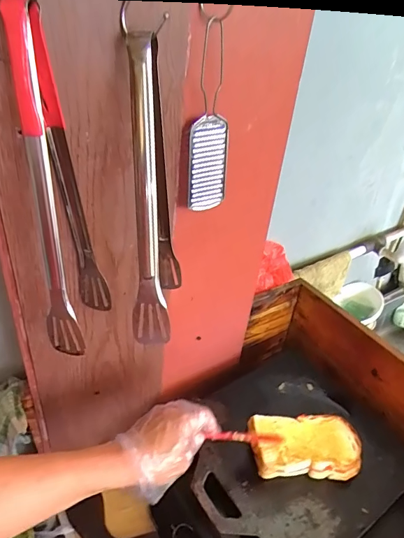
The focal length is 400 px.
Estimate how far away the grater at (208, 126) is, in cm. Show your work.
Endpoints: (215, 18), (204, 211)
Real size ≈ 22.1 cm
Size in the image = √((215 - 204)² + (211 - 18)²) = 193 px
Distance = focal length · real size / size in the image = 400 · 22.1 / 193 = 45.8 cm
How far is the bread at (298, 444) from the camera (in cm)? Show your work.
Endpoints: (251, 448), (362, 448)
Real size ≈ 17.4 cm
Size in the image = 362 - 251 = 111 px
Distance = focal length · real size / size in the image = 400 · 17.4 / 111 = 62.7 cm
